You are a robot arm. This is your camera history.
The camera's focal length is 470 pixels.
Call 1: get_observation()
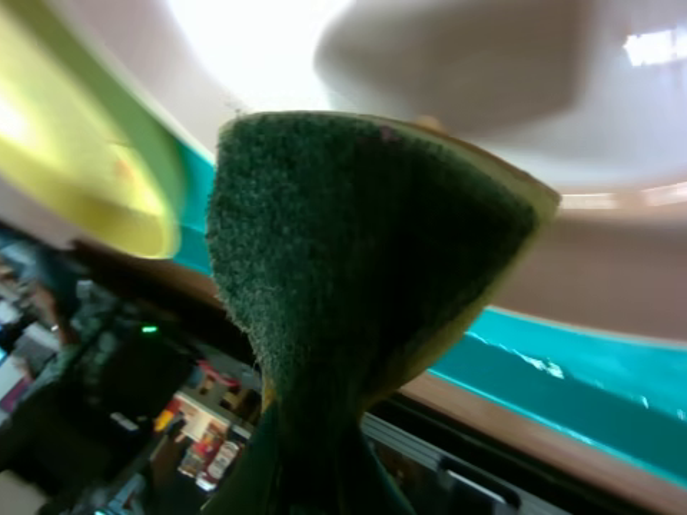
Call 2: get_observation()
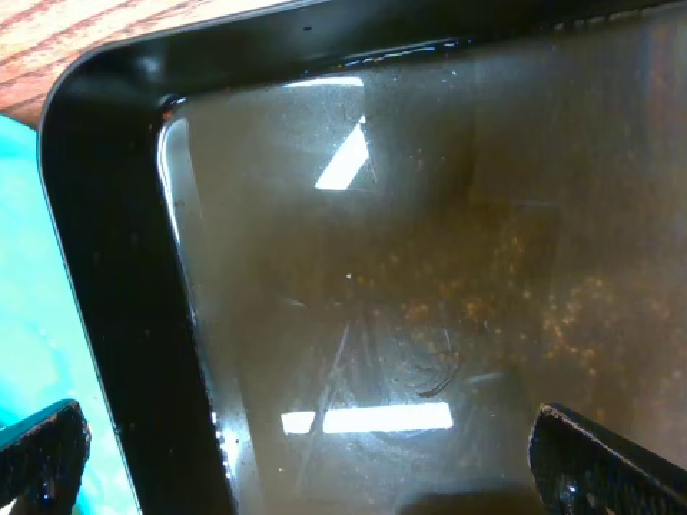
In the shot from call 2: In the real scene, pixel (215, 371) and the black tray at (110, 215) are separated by 6.5 cm, point to point.
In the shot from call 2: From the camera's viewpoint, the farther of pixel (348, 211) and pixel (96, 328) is pixel (348, 211).
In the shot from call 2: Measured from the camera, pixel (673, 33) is 11.3 cm away.
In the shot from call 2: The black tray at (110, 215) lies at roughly 12.0 cm from the camera.
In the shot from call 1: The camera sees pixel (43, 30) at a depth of 11.4 cm.
